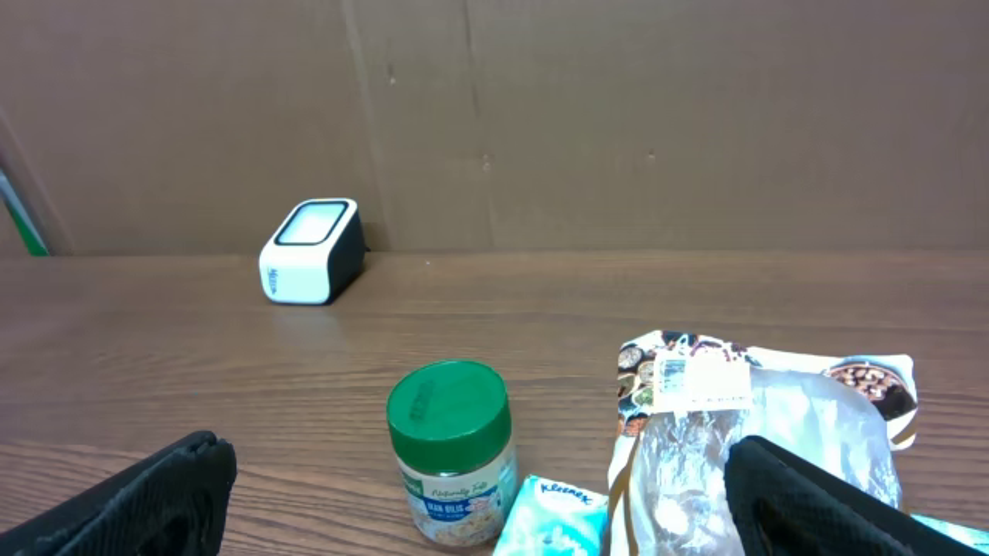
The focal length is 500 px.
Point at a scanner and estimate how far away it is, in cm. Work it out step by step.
Location: (311, 252)
Edges: (261, 251), (367, 251)
Span in pixels = 367 - 261 = 106 px
Real span ≈ 12.3 cm
Depth = focal length · real span / span in pixels = 500 · 12.3 / 106 = 58.0 cm
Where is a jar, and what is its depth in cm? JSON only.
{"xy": [448, 451], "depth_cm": 24.6}
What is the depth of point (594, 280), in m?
0.56
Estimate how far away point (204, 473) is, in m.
0.08
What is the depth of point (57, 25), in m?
0.67
